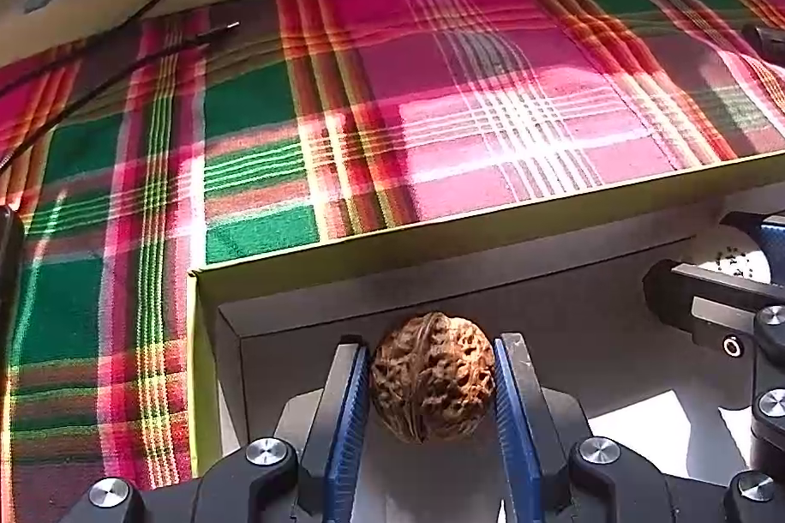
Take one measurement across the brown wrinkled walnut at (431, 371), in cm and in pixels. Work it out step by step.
Physical size ≈ 2.9 cm
Endpoints: (430, 311), (433, 440)
Apparent size = √((433 − 430)² + (440 − 311)²) = 129 px
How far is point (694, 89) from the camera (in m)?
0.21
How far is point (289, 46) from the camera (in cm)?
21.6
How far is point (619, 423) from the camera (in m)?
0.12
